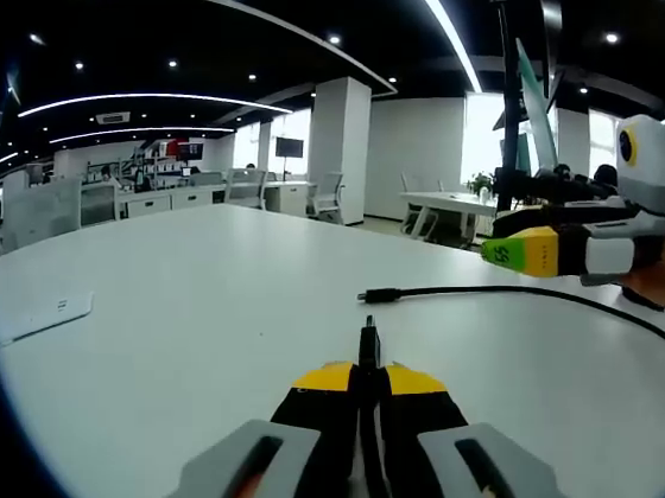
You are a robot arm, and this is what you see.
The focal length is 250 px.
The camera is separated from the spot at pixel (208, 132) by 5.96 metres.
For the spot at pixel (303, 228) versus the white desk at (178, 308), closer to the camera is the white desk at (178, 308).
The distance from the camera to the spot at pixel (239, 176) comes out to 2.19 metres.
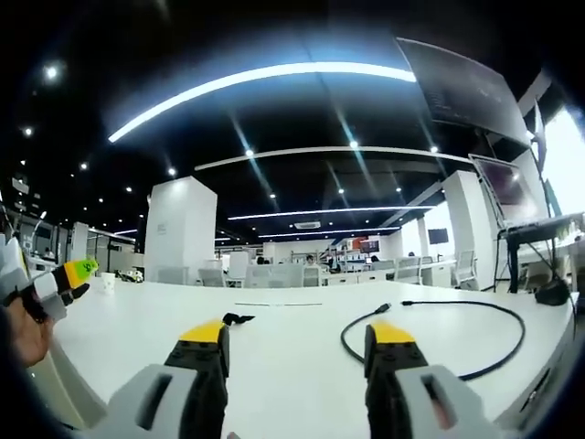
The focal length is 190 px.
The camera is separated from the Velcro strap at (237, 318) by 0.36 metres.
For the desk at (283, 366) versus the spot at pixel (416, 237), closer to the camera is the desk at (283, 366).
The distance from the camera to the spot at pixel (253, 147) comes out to 3.12 metres.
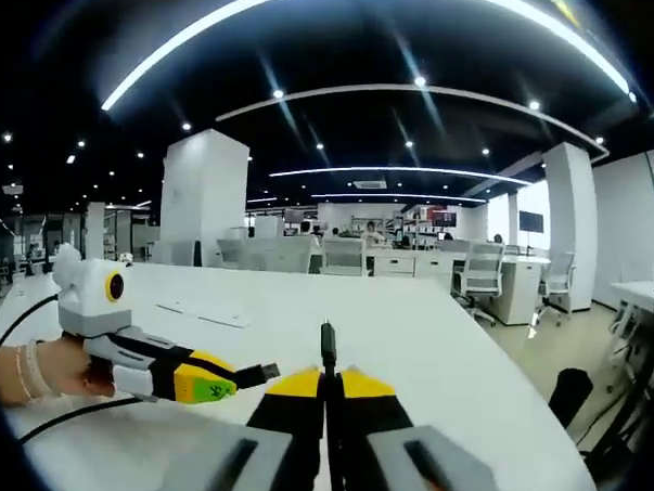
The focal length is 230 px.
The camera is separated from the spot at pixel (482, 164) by 4.18 metres.
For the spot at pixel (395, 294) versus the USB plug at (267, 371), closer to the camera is the USB plug at (267, 371).
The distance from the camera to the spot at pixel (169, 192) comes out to 2.88 metres.
